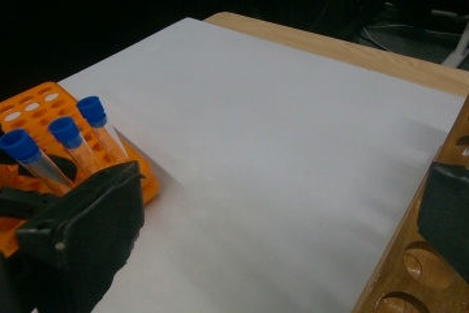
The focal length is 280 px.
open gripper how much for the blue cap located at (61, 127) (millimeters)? 15 mm
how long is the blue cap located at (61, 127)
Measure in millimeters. 22 mm
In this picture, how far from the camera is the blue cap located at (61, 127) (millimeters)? 191 mm
